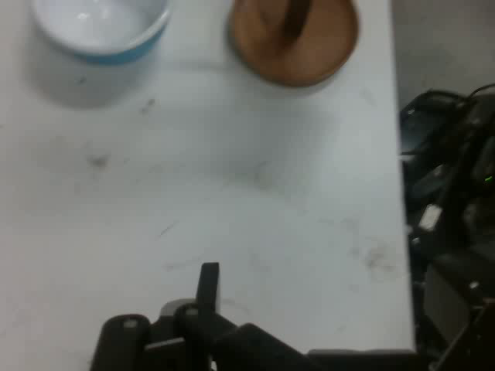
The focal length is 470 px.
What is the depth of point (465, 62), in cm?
120.6
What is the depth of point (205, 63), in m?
0.545
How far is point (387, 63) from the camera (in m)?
0.554
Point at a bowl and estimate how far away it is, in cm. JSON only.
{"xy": [100, 30], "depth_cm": 54.3}
